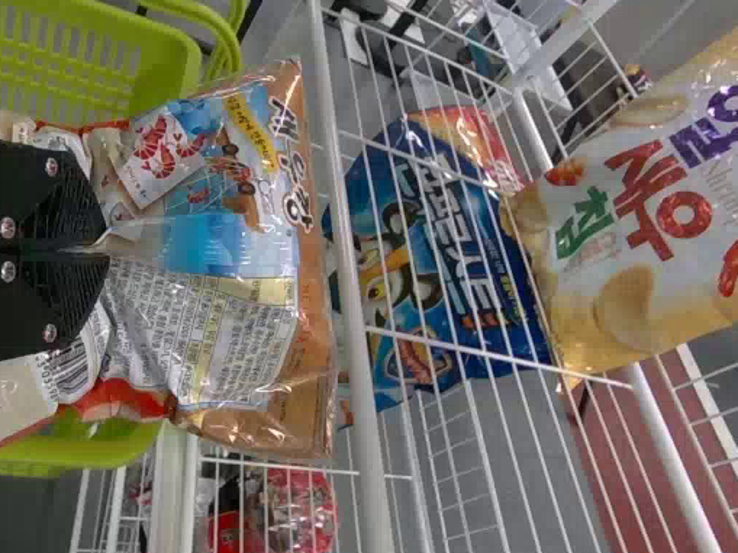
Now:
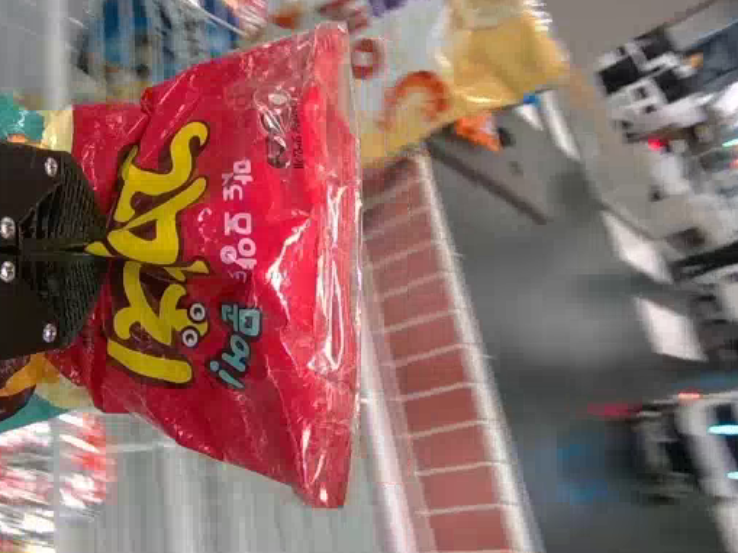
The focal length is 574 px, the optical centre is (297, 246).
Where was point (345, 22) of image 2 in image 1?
[648, 174]
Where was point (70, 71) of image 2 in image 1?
[320, 244]
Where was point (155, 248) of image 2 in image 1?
moved
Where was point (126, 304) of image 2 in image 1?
moved
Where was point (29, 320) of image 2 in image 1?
on the gripper
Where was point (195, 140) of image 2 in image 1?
moved
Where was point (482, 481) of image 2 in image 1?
out of view
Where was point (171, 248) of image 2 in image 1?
moved
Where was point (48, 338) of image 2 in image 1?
on the gripper
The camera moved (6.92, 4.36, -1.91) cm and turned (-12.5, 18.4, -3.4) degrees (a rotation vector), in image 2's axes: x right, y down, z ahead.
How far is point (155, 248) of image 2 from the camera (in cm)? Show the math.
Same point in image 1: it moved, so can't triangulate
Depth by eye ≈ 14.2 cm
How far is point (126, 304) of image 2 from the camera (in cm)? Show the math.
Same point in image 1: it moved, so can't triangulate
Depth by eye ≈ 15.7 cm
